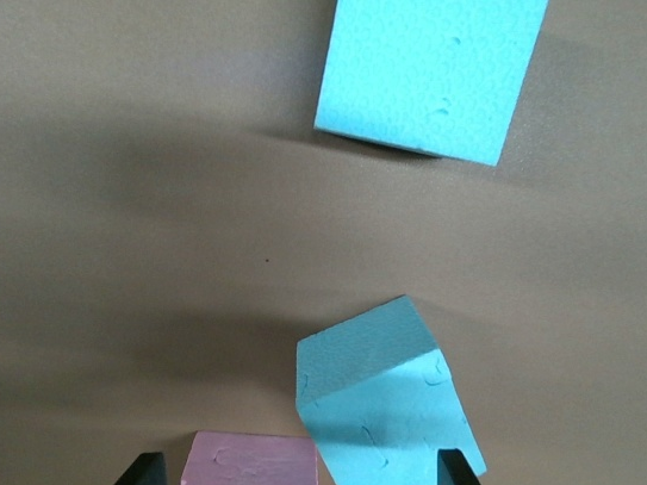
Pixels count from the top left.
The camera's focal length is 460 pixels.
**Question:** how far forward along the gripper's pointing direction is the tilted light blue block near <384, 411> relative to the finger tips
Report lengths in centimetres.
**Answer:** 1.0

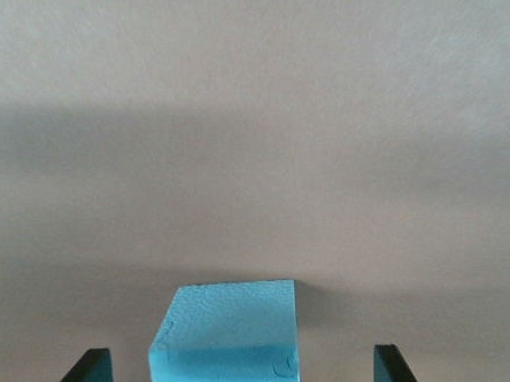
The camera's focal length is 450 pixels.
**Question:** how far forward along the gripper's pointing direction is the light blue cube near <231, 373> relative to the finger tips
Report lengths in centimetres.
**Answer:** 0.6

